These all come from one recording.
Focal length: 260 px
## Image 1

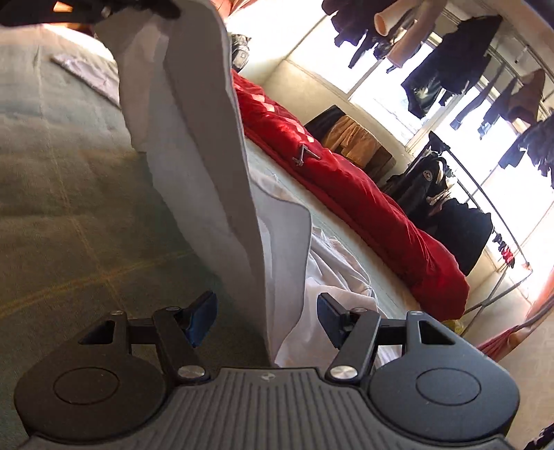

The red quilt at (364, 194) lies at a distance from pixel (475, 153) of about 2.10 metres.
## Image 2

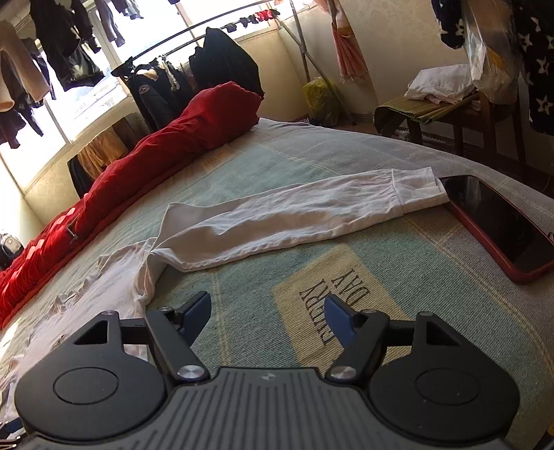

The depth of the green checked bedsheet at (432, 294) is 0.15 metres.
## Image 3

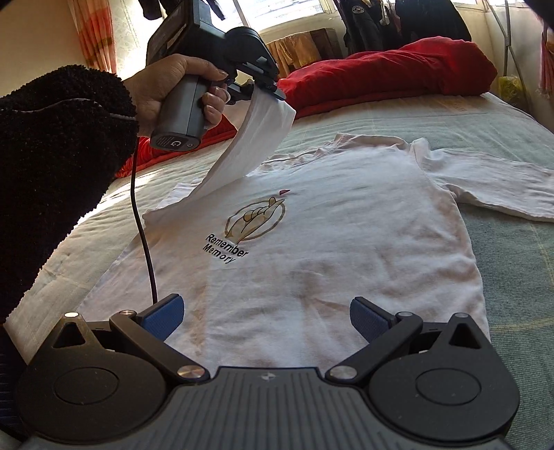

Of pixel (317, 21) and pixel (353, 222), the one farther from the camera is pixel (317, 21).
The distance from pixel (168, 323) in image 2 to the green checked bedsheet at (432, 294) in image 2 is 0.16 metres.
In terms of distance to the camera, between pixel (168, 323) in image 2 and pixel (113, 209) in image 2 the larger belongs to pixel (113, 209) in image 2.
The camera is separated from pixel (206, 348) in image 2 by 0.20 metres.
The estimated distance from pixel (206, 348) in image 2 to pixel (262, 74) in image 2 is 2.61 metres.
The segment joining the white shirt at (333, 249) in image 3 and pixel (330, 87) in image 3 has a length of 0.63 metres.
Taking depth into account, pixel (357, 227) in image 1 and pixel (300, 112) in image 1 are 2.01 metres apart.
